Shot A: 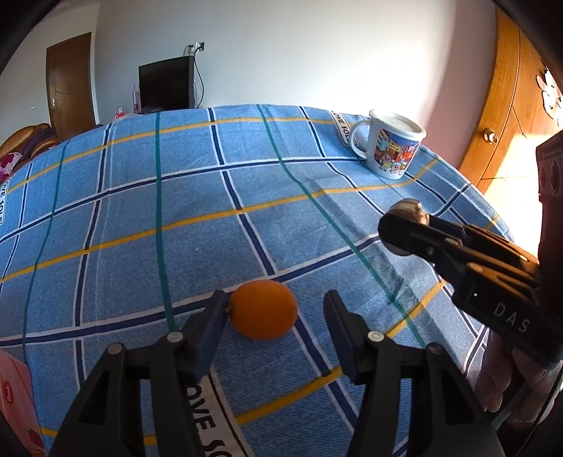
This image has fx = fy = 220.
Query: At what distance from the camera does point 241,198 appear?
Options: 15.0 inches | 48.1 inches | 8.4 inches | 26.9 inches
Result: 8.4 inches
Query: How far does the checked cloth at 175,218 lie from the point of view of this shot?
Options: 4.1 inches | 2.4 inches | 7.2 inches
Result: 7.2 inches
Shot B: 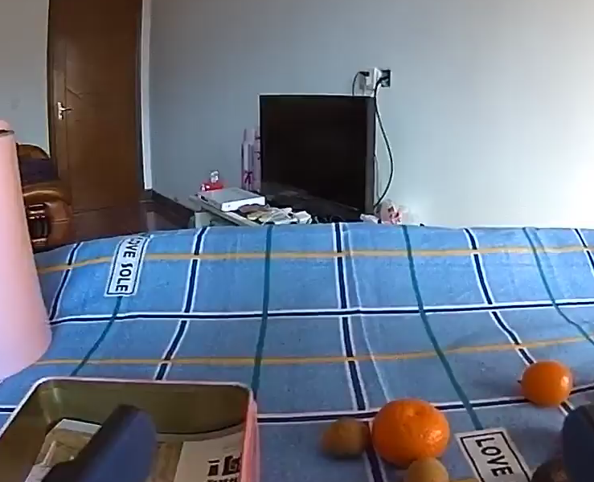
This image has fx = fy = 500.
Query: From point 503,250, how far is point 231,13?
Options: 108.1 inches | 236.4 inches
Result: 108.1 inches
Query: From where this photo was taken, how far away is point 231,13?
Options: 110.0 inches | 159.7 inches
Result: 110.0 inches
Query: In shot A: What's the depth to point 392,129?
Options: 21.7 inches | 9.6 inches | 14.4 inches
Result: 9.6 inches
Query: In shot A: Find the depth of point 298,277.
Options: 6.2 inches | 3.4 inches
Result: 6.2 inches
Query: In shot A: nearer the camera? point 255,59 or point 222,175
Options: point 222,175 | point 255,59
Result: point 222,175
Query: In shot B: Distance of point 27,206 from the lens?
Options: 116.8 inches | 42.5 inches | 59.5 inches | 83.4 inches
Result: 116.8 inches
